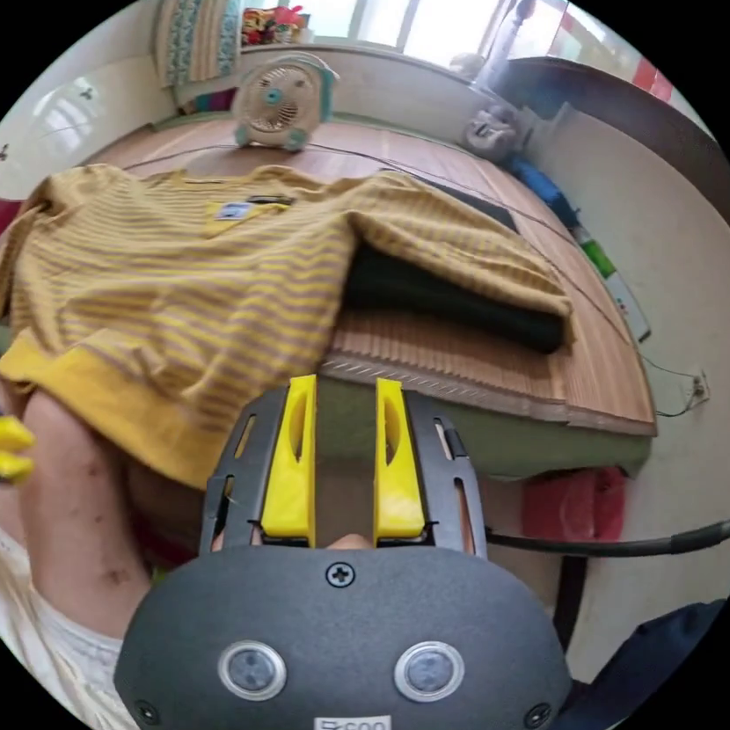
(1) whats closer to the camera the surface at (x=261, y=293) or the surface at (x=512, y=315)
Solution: the surface at (x=261, y=293)
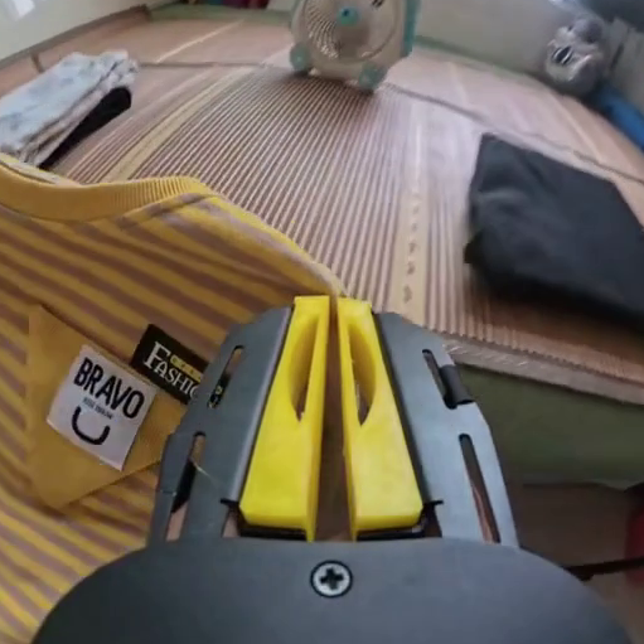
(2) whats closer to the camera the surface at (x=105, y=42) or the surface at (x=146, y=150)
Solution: the surface at (x=146, y=150)
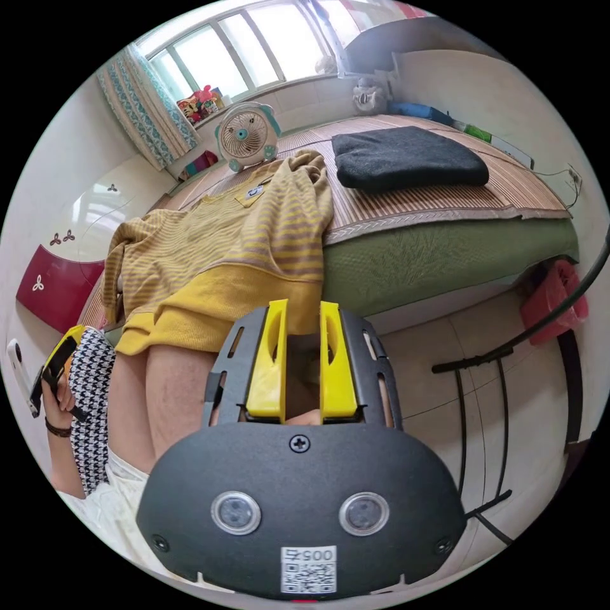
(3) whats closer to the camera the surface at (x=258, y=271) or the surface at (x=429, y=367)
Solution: the surface at (x=258, y=271)
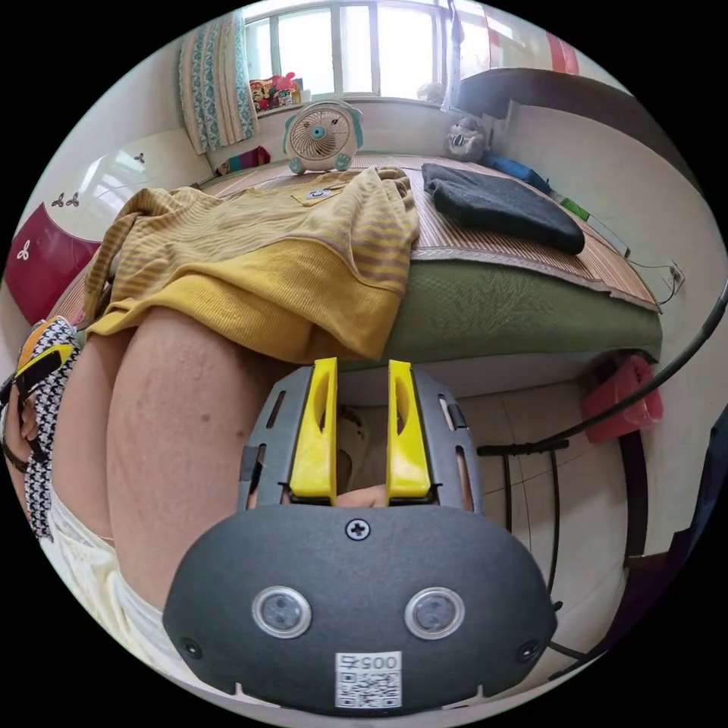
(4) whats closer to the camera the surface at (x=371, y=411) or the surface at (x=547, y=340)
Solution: the surface at (x=547, y=340)
